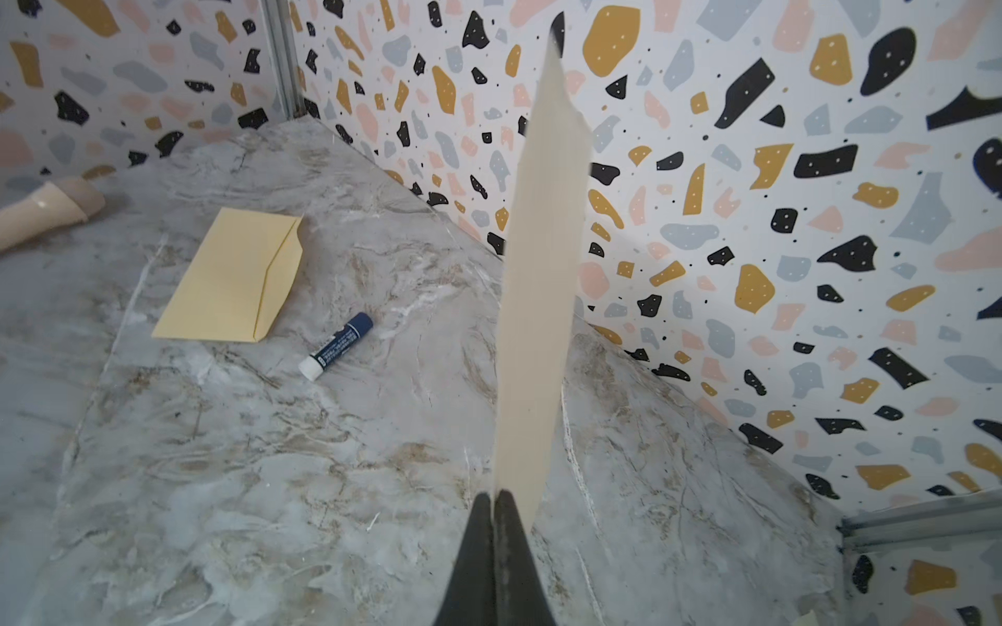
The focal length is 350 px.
Not the length, the width: how wide is the envelope at (233, 275)? Report lengths in cm. Answer: Approx. 14.3 cm.
i need the depth for the glue stick at (336, 347)
Report lengths in cm. Answer: Approx. 43.1 cm.
How distant is the envelope at (233, 275) from the glue stick at (336, 347)? Report lengths in cm. Answer: Approx. 18.8 cm.
